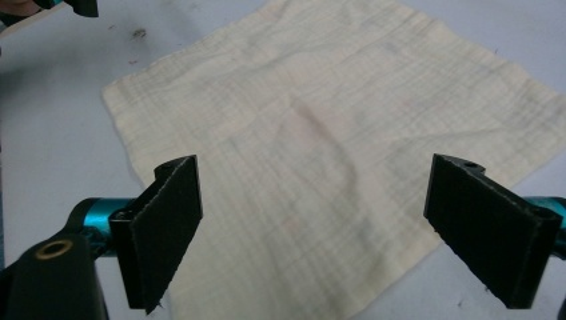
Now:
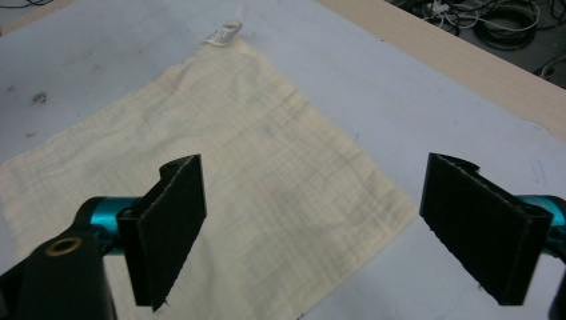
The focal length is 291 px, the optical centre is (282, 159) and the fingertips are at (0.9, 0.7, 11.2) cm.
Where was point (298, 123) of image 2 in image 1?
[425, 39]
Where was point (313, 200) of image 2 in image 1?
[458, 107]
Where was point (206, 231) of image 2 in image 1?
[335, 137]
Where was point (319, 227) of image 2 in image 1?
[473, 132]
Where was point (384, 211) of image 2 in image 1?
[555, 115]
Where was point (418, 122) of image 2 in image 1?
out of view
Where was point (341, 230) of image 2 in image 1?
[503, 133]
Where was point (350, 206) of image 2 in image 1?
[505, 112]
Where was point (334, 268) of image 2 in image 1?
[502, 170]
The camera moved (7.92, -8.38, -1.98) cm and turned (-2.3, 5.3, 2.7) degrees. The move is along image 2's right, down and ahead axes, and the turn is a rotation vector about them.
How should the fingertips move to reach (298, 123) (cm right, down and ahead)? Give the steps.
In image 1: (425, 39)
Lens distortion: small
With the camera's turn undone = (425, 39) rotated by (2.3, -5.3, -2.7) degrees = (389, 24)
Parallax in y = 24 − 123 = -99 px
Pixels from centre = 24 − 159 = -135 px
Depth = (focal length × move down − pixels from centre × move ahead) ÷ parallax = (291 × (-8.38) − (-135) × (-1.98)) ÷ (-99) = (-2438.58 − 267.3) ÷ (-99) = -2705.88 ÷ (-99) = 27.3 cm
Right of the camera = (x − centre x) × depth ÷ focal length = (298 − 282) × 27.3 ÷ 291 = 1.5 cm
Down from the camera = (y − centre y) × depth ÷ focal length = (123 − 159) × 27.3 ÷ 291 = -3.4 cm
Offset = (right, down, depth) − fingertips = (1.5, -3.4, 27.3) − (0.9, 0.7, 11.2) = (0.6, -4.1, 16.1) cm
Between the fingers? no
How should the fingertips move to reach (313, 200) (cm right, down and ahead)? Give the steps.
In image 1: (458, 107)
Lens distortion: small
With the camera's turn undone = (458, 107) rotated by (2.3, -5.3, -2.7) degrees = (422, 90)
Parallax in y = 90 − 200 = -110 px
Pixels from centre = 90 − 159 = -69 px
Depth = (focal length × move down − pixels from centre × move ahead) ÷ parallax = (291 × (-8.38) − (-69) × (-1.98)) ÷ (-110) = (-2438.58 − 136.62) ÷ (-110) = -2575.2 ÷ (-110) = 23.4 cm
Right of the camera = (x − centre x) × depth ÷ focal length = (313 − 282) × 23.4 ÷ 291 = 2.5 cm
Down from the camera = (y − centre y) × depth ÷ focal length = (200 − 159) × 23.4 ÷ 291 = 3.3 cm
Offset = (right, down, depth) − fingertips = (2.5, 3.3, 23.4) − (0.9, 0.7, 11.2) = (1.6, 2.6, 12.2) cm
Between the fingers? no
